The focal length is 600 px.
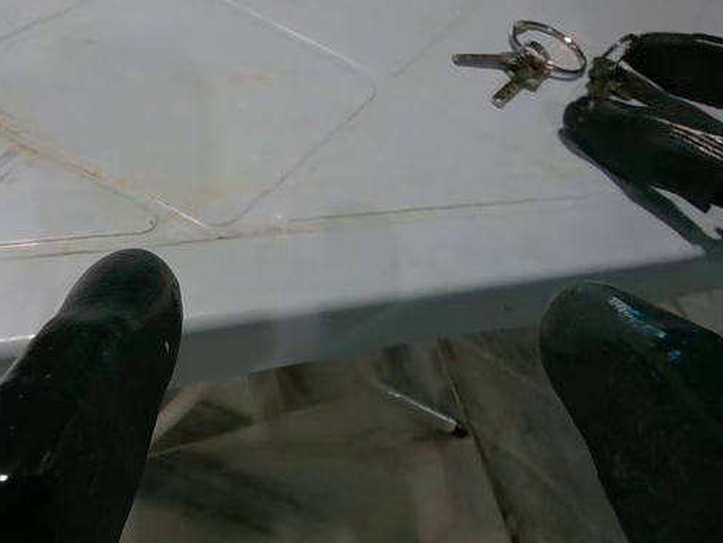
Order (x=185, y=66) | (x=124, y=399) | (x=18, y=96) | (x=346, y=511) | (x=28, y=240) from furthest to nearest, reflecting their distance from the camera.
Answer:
(x=346, y=511) > (x=185, y=66) > (x=18, y=96) > (x=28, y=240) > (x=124, y=399)

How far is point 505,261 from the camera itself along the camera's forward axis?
210 millimetres

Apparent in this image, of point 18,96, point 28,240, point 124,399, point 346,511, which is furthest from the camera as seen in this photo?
point 346,511

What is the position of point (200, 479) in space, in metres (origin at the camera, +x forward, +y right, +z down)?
(0.821, -0.227, 0.293)

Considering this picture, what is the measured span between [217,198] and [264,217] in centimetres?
1.6

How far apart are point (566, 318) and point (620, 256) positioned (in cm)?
14.5

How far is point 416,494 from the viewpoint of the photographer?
2.888 ft

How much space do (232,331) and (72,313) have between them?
0.314 ft

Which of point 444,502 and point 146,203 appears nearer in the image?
point 146,203

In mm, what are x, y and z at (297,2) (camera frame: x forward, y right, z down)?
(263, -29, -121)

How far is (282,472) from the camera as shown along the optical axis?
848 millimetres

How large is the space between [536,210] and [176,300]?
0.165 m

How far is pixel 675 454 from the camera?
7.1 centimetres

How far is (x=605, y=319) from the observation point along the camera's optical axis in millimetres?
87

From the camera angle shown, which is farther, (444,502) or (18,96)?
(444,502)

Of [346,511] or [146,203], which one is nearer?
[146,203]

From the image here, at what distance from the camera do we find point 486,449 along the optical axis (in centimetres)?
95.1

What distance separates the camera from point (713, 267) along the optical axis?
0.253 m

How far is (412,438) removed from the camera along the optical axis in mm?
914

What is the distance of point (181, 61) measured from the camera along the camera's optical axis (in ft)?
0.720

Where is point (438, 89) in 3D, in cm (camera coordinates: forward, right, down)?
(25.5, 3.3, -7.8)

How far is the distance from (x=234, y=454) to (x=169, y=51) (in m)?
0.720

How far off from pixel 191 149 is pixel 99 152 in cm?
2.9
